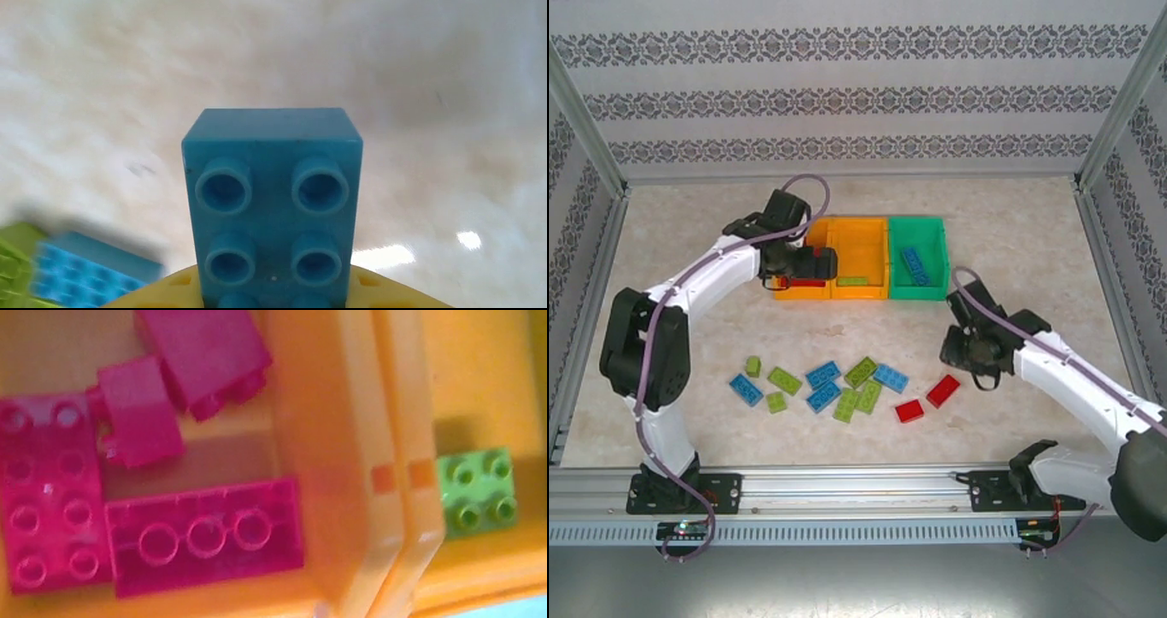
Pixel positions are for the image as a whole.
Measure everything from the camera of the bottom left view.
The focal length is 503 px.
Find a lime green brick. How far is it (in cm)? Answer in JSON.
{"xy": [476, 488], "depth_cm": 19.0}
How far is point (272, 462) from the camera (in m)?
0.20
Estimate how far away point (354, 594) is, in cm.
14.2
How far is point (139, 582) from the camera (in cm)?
16.5
